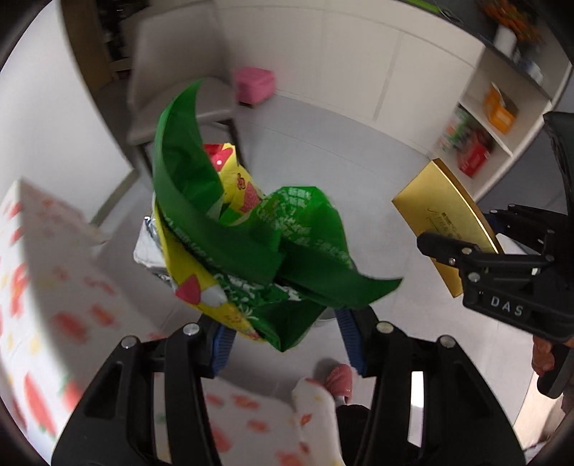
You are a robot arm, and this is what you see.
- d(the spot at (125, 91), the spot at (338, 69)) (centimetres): 139
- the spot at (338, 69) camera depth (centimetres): 107
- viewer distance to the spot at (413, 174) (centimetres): 114
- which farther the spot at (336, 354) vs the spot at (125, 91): spot at (125, 91)
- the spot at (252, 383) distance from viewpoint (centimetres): 66
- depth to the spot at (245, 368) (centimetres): 68
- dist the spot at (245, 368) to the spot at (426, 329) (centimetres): 76
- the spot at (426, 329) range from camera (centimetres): 75
